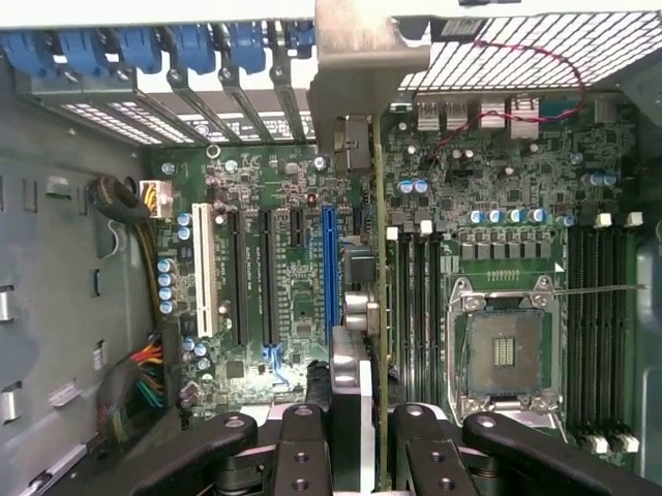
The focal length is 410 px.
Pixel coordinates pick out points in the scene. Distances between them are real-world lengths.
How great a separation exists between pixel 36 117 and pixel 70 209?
0.143 ft

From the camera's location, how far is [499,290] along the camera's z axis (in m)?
0.27

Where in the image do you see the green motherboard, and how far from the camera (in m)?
(518, 217), 0.263 m

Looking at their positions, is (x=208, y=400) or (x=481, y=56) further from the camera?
(x=208, y=400)

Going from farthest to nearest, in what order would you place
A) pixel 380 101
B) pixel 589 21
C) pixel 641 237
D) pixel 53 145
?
1. pixel 641 237
2. pixel 53 145
3. pixel 589 21
4. pixel 380 101

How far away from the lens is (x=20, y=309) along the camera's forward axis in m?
0.16

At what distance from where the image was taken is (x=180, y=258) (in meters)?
0.27

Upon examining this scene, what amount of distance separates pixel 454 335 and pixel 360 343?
16.3cm

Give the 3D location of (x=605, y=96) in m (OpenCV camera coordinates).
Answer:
(0.163, -0.092, 0.238)

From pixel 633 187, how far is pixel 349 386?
0.869 ft

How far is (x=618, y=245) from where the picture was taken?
0.27 meters

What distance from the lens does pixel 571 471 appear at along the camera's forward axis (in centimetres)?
8.0

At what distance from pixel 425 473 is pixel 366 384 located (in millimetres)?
36

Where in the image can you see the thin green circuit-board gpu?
(351, 103)

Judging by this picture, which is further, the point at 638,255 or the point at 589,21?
the point at 638,255

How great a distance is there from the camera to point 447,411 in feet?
0.91

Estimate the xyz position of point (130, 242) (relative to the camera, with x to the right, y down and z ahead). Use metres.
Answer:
(-0.125, -0.007, 0.254)

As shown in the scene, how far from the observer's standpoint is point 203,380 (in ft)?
0.91

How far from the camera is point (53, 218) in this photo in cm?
18.3
